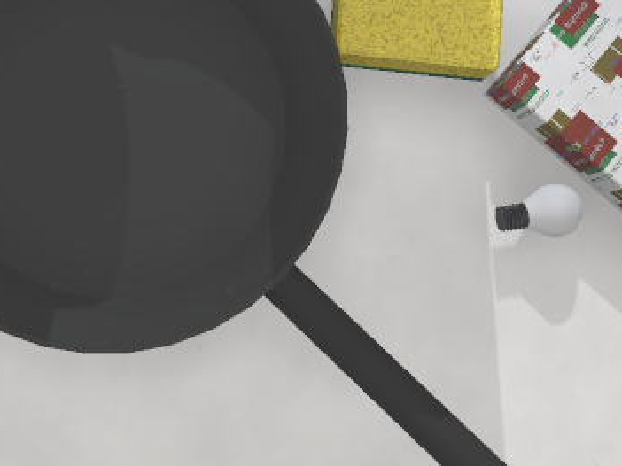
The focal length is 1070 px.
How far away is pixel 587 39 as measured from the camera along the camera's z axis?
0.573m

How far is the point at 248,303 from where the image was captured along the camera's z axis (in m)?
0.526

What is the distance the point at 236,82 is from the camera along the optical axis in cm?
57.4

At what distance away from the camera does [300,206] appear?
1.800ft

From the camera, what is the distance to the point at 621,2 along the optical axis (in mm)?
577

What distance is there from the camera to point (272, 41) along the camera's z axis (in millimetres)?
573

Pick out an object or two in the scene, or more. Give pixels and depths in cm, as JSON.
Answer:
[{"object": "pan", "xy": [132, 140], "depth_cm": 56.4}, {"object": "bulb", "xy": [544, 211], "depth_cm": 57.0}]

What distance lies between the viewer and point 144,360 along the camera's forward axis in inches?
22.10
